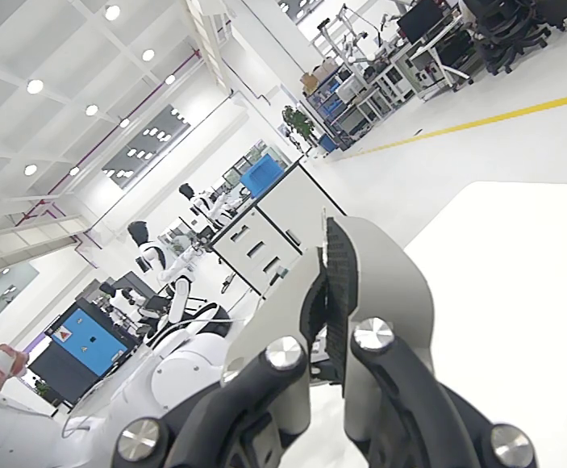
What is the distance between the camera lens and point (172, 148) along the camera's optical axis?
6690 millimetres

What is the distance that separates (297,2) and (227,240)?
5.613 meters

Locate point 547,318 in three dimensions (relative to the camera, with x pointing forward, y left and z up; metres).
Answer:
(0.373, -0.276, -0.086)

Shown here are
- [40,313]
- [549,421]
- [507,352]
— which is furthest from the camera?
[40,313]

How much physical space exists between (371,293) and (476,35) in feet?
15.885

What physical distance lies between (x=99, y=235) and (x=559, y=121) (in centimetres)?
639.1

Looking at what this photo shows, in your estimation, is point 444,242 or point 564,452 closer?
point 564,452

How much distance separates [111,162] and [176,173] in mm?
1103

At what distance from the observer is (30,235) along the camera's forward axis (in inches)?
245.79

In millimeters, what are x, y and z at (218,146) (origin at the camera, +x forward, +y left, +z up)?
(6678, 1022, 1506)

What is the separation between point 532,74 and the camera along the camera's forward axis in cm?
313.3

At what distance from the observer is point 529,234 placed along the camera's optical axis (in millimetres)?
495

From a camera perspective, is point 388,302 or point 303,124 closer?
point 388,302

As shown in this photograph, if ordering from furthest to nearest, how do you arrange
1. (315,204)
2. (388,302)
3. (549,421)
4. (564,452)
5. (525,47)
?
(525,47), (315,204), (549,421), (564,452), (388,302)

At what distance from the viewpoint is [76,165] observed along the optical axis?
21.438 ft

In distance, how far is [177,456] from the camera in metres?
0.067

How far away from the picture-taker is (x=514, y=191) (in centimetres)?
60.1

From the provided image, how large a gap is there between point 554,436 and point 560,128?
244.1 centimetres

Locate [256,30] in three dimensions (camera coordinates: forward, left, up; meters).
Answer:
(5.055, 0.301, 2.659)

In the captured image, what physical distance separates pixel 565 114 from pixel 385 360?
9.193 ft

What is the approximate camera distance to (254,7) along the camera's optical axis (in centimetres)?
492.7

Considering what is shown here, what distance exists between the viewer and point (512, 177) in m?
2.129

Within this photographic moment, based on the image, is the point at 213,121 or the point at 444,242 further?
the point at 213,121
